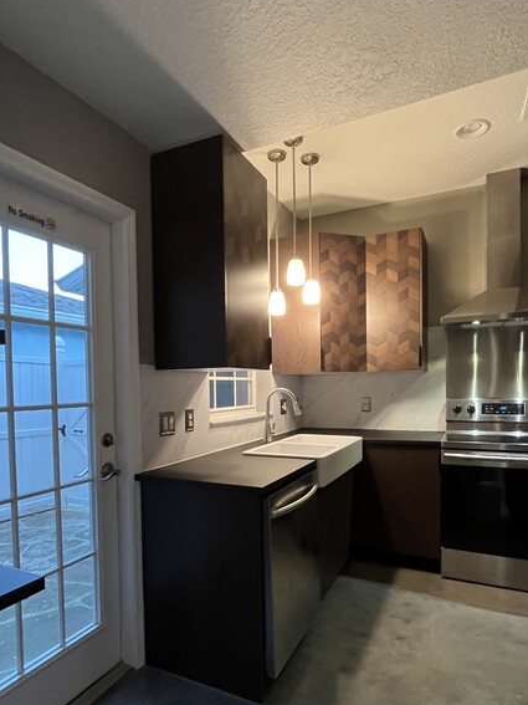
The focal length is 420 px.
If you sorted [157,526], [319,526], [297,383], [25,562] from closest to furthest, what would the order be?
1. [25,562]
2. [157,526]
3. [319,526]
4. [297,383]

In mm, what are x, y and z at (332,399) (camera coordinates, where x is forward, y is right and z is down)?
(3684, 589, 448)

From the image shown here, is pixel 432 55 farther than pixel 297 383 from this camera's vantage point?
No

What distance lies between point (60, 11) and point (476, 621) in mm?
3220

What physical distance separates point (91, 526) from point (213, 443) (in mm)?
883

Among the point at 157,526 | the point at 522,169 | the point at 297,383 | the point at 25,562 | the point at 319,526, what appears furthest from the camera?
the point at 297,383

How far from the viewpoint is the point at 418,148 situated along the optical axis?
270 centimetres

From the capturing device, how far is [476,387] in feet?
10.2

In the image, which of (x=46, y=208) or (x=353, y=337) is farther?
(x=353, y=337)

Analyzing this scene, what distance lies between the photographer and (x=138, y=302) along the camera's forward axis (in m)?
2.03

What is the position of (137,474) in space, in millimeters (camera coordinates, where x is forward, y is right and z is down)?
(1893, -594, 581)

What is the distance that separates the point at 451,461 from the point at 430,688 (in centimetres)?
134

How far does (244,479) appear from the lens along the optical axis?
5.75ft

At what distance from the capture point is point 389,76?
1770 mm

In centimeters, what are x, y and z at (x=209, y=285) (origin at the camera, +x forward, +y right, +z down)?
(203, -26, -29)

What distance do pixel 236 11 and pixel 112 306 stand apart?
116cm

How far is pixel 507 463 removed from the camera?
8.39ft

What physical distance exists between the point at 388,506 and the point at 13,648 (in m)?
2.32

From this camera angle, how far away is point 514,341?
119 inches

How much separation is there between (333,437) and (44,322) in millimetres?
2094

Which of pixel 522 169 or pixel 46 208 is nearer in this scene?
pixel 46 208

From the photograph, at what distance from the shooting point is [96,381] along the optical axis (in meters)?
1.85

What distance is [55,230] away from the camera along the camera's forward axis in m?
1.74
